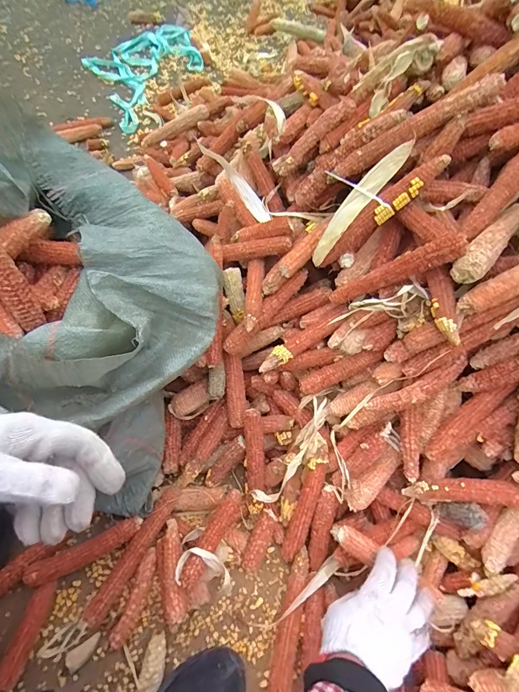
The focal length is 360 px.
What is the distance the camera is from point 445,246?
0.421 m

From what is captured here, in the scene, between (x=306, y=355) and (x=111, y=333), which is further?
(x=306, y=355)

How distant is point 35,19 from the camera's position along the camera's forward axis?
4.911 feet

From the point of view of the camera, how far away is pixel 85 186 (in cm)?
48.0

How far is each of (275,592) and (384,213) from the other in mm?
561

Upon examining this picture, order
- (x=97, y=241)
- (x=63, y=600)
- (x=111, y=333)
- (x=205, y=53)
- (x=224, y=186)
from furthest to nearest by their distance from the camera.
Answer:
(x=205, y=53) → (x=224, y=186) → (x=63, y=600) → (x=97, y=241) → (x=111, y=333)

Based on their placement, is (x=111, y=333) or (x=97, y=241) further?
(x=97, y=241)

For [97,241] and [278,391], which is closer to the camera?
[97,241]

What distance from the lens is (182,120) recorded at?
35.01 inches

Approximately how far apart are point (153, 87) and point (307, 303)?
44.50 inches

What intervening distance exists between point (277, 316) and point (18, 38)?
1770 millimetres

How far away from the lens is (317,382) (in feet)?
1.770

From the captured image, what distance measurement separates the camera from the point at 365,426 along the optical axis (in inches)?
20.44

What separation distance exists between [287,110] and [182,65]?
3.087ft

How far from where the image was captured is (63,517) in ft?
0.912

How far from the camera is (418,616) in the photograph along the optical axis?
16.12 inches

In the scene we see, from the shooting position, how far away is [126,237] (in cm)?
46.7

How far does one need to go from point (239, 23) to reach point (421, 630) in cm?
213.3

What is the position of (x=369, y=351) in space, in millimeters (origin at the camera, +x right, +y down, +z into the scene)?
(160, 8, 520)

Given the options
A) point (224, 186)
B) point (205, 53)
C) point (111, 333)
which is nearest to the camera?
point (111, 333)

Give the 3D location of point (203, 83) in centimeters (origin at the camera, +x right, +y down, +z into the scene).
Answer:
(-19.1, -89.9, 123.1)

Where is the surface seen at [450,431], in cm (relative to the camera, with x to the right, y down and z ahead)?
(25.3, 11.3, 47.8)
